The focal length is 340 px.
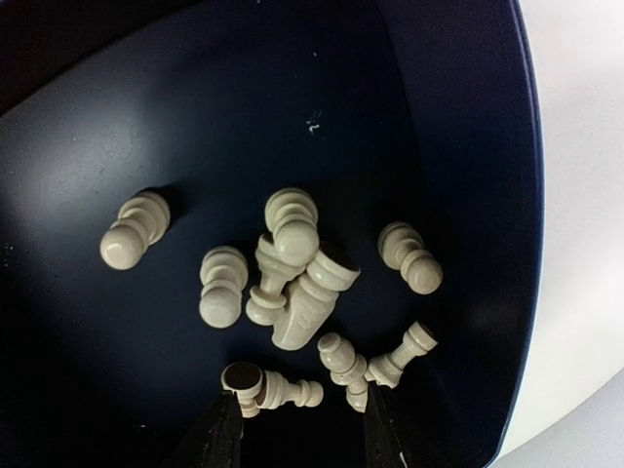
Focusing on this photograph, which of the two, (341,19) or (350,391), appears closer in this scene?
(341,19)

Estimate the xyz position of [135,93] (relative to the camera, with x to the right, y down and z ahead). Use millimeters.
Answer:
(-49, -41, 82)

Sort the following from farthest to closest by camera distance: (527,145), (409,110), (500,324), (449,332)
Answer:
(449,332) > (409,110) > (500,324) > (527,145)

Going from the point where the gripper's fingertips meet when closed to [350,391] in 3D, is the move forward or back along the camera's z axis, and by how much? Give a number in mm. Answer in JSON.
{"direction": "forward", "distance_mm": 37}

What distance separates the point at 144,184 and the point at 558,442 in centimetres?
41.2

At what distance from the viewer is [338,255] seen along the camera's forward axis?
0.102m

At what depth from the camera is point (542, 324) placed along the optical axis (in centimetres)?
15.7

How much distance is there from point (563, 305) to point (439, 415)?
0.102m

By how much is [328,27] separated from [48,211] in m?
0.107

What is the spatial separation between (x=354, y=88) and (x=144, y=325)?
11.0 centimetres

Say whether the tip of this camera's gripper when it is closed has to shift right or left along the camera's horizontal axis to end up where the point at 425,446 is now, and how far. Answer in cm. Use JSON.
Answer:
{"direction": "right", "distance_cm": 2.7}

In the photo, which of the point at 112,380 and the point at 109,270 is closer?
the point at 109,270

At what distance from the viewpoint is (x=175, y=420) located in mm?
138

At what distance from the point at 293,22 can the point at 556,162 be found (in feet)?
0.395

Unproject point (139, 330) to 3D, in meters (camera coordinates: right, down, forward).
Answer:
(-0.063, 0.037, 0.114)

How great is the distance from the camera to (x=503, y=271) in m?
0.069

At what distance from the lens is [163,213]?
3.68 inches

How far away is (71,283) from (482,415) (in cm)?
15.9

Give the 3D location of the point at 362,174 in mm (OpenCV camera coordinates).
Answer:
(18, -19, 103)

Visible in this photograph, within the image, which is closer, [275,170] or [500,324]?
[500,324]

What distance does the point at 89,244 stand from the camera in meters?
0.098

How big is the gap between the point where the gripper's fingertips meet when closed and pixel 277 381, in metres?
0.032

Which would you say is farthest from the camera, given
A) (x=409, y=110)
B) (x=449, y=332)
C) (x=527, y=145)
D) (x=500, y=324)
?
(x=449, y=332)

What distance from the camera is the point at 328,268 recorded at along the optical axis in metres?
0.098

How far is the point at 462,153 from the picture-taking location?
73mm

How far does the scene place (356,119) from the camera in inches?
3.77

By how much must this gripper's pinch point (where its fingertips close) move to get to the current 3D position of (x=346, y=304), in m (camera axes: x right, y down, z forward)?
(0.016, -0.026, 0.029)
